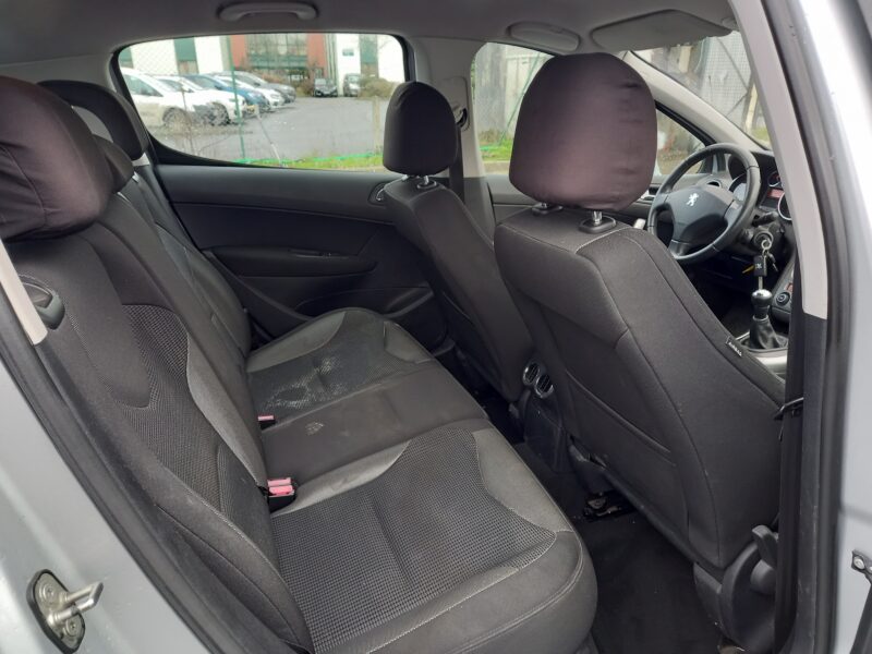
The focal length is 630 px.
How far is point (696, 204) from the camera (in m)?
1.828
